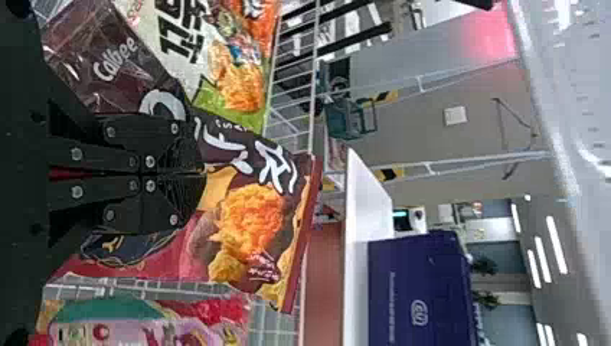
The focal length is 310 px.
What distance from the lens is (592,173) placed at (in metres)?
0.242

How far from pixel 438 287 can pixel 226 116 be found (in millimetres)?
927

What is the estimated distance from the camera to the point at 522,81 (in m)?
1.944

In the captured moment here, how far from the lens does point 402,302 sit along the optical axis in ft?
3.466

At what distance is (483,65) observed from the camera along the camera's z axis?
6.921 ft

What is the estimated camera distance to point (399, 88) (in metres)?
2.411

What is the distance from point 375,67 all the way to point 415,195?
1126mm

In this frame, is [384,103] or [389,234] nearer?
[389,234]

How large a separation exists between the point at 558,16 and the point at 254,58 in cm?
33.8

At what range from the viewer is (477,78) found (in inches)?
82.94

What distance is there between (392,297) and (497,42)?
1.971 metres

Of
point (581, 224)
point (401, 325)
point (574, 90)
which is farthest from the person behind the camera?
point (401, 325)

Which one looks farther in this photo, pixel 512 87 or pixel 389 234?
pixel 512 87

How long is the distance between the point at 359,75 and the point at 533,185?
1552mm

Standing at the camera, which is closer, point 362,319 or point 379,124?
point 362,319

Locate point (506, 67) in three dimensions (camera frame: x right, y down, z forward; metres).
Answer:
(1.285, -0.685, 2.030)

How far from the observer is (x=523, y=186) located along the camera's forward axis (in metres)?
2.212

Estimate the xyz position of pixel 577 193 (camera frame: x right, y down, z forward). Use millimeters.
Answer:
(208, 17, 241)

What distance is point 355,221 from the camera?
3.830 ft

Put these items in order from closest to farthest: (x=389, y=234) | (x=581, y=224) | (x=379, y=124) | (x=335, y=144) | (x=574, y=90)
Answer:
(x=581, y=224) → (x=574, y=90) → (x=389, y=234) → (x=335, y=144) → (x=379, y=124)

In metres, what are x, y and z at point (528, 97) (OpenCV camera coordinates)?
(1.329, -0.454, 1.892)

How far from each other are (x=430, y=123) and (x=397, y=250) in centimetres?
130.3

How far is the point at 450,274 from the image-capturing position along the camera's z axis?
1.006m
